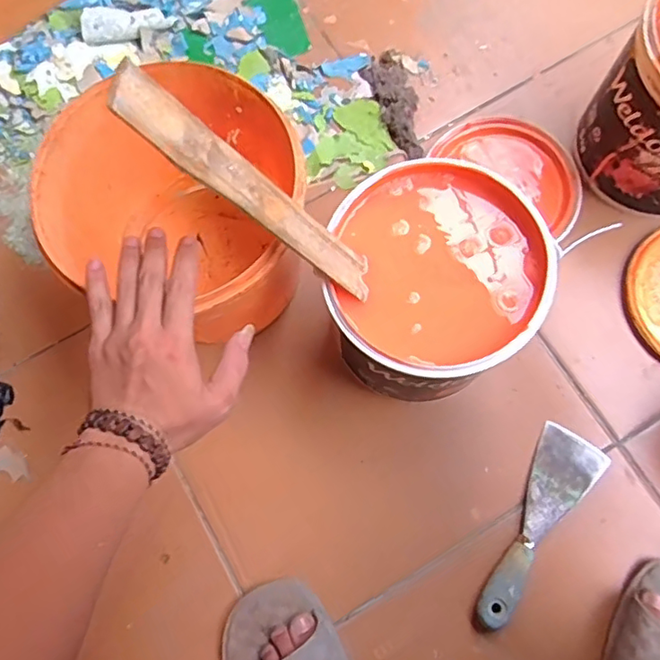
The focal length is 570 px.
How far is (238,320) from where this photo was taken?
1.898 ft

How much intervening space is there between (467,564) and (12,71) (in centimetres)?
77.0

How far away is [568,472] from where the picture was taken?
1.881 ft

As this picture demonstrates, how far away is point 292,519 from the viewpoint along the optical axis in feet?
1.928

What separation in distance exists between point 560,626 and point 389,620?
0.523 ft

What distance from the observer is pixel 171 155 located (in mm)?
324

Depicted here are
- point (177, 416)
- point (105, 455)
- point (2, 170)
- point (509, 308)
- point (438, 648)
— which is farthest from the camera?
point (2, 170)

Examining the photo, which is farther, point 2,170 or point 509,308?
point 2,170

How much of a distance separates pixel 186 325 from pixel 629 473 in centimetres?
47.0

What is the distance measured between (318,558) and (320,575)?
1.6 centimetres

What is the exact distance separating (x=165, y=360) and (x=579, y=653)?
1.545 ft

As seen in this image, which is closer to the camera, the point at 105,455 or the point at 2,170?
the point at 105,455

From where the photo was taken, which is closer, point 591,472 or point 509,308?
point 509,308

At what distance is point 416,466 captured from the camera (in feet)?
1.941

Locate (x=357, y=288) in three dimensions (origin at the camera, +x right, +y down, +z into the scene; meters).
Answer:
(0.022, -0.033, 0.453)

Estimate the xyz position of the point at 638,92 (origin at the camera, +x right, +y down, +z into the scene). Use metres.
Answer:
(0.280, -0.215, 0.517)

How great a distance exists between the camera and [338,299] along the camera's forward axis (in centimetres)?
45.3

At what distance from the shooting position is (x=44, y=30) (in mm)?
710

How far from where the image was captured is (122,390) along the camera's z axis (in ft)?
1.205

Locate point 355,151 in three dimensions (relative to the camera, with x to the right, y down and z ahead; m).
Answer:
(0.030, -0.209, 0.668)

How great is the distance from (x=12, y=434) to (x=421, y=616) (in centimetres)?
46.1

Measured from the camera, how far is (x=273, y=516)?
0.586 m

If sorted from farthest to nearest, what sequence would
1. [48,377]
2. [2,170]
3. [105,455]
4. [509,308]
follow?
[2,170], [48,377], [509,308], [105,455]
